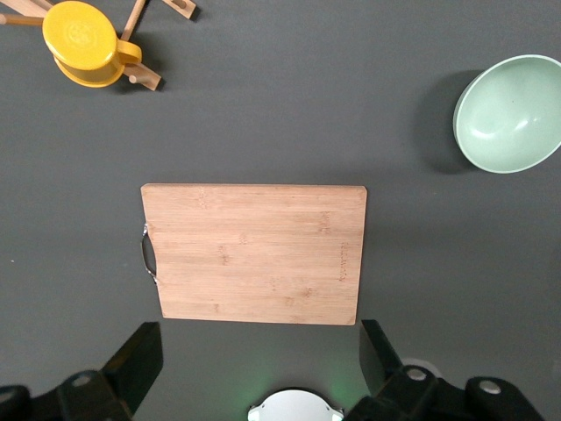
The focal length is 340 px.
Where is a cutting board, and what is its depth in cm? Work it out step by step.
Pixel: (254, 253)
Opposite edges: (152, 248), (362, 256)
Apparent size = √((362 − 152)² + (256 − 248)²) = 210 px
Physical size ≈ 32.9 cm
Depth = focal length × physical size ÷ apparent size = 340 × 32.9 ÷ 210 = 53.3 cm
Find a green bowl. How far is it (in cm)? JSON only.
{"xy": [511, 114], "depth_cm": 43.3}
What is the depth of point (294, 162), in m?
0.485
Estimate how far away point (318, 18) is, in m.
0.418
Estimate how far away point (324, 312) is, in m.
0.560
